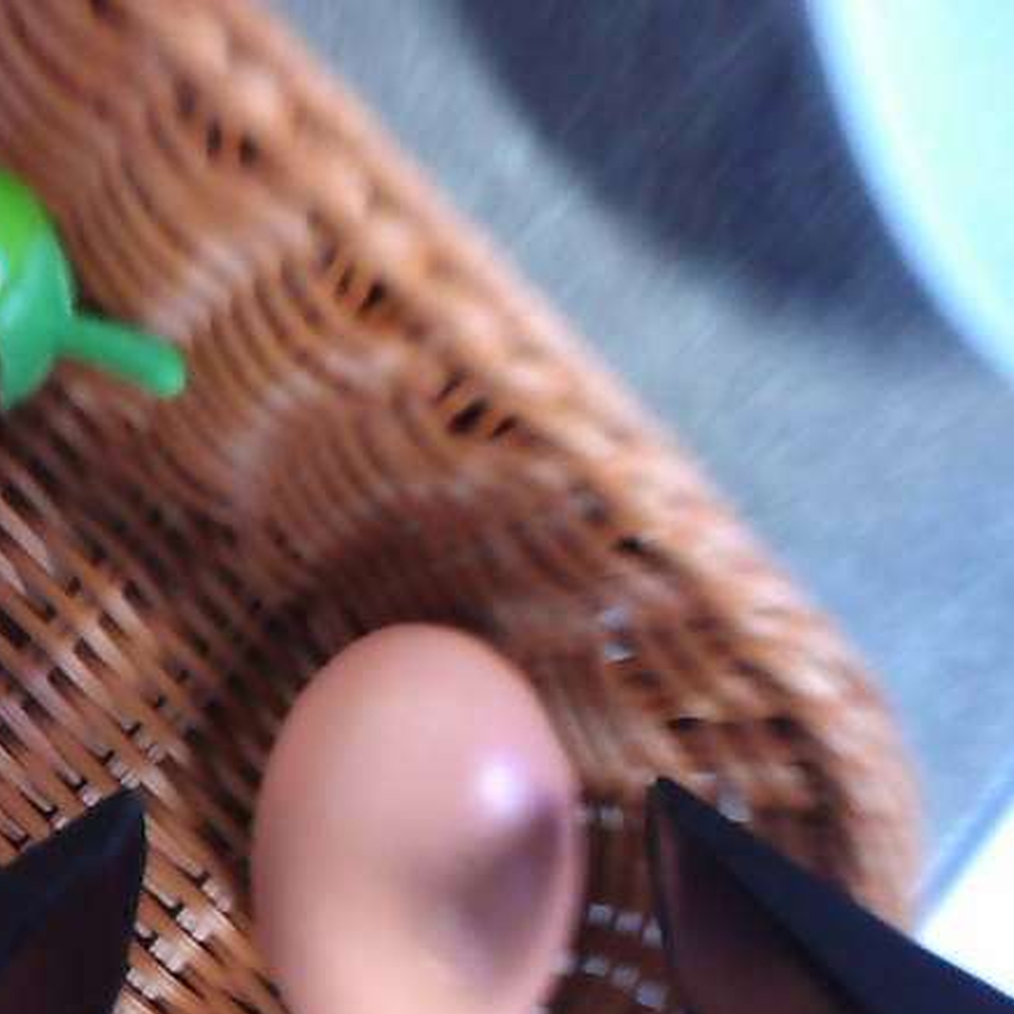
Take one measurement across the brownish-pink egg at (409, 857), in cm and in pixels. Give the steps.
Actual span ≈ 4.5 cm
Opposite edges: (252, 857), (587, 857)
Span in pixels = 587 - 252 = 335 px
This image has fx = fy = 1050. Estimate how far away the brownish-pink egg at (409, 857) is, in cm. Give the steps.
Depth = focal length · actual span / span in pixels = 1050 · 4.5 / 335 = 14.1 cm
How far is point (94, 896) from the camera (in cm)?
10.5
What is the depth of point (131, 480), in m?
0.161
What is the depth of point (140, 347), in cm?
13.1
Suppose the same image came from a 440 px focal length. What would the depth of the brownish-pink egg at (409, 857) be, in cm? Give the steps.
Depth = focal length · actual span / span in pixels = 440 · 4.5 / 335 = 5.9 cm
